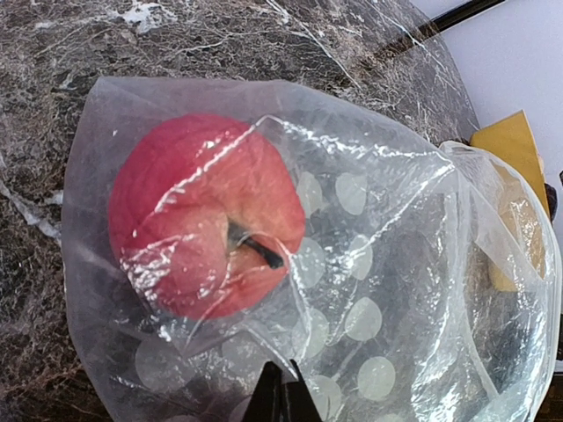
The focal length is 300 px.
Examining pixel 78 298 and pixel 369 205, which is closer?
pixel 78 298

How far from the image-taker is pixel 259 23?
189 mm

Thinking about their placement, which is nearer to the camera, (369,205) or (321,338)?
(321,338)

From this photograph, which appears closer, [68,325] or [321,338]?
[68,325]

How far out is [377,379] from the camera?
0.181 metres

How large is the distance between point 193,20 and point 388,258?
209mm

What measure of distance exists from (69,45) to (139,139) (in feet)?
0.216

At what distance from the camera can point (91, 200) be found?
0.356ft

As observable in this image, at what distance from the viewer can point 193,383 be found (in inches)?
4.45

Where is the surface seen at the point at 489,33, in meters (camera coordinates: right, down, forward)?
(0.550, -0.455, 0.537)

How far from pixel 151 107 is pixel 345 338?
0.169 meters

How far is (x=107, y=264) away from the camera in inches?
4.22

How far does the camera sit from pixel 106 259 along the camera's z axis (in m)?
0.107

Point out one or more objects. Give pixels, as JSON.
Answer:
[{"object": "fake food", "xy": [207, 215]}]

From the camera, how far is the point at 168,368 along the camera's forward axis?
11.0 cm

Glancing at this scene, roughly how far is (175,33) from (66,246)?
128mm

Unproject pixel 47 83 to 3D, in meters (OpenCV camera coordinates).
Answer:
(-0.103, -0.058, 0.102)

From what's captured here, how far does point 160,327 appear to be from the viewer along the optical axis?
4.38 inches
